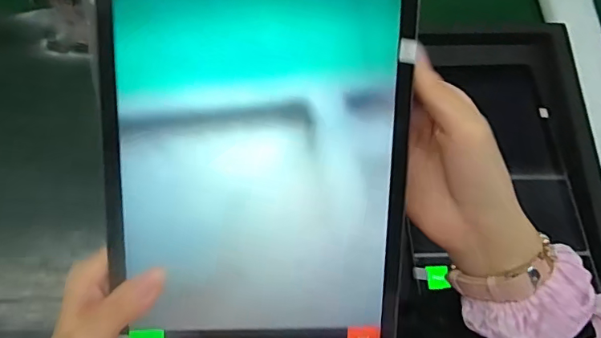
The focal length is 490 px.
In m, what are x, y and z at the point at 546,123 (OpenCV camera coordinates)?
(0.253, -0.049, 0.524)

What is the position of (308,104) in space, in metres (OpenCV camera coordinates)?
(0.004, -0.035, 0.263)

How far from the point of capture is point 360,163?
0.889 feet

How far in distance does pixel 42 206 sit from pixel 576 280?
1.598 feet

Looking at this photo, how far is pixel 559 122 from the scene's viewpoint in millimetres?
522

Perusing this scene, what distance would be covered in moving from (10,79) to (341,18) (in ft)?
1.421

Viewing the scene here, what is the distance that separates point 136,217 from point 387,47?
6.49 inches

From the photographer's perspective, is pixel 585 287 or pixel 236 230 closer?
pixel 236 230

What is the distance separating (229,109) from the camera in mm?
259

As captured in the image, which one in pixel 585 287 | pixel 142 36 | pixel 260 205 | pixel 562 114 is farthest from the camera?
pixel 562 114

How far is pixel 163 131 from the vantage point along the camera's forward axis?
0.832ft

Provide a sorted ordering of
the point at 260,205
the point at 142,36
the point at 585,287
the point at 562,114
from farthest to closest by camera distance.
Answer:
1. the point at 562,114
2. the point at 585,287
3. the point at 260,205
4. the point at 142,36

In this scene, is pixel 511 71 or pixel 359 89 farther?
pixel 511 71

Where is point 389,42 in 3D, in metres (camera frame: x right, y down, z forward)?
(0.046, -0.067, 0.259)

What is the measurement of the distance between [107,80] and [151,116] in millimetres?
30

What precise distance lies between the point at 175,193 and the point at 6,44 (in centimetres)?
39.7

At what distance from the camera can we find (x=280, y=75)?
0.848 feet

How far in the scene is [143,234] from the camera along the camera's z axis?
0.268m

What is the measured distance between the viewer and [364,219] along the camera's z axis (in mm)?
279

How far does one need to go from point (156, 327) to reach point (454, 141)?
200 mm

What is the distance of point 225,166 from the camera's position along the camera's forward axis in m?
0.266

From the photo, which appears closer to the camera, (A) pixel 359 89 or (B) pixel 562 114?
(A) pixel 359 89

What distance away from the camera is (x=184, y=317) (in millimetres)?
283
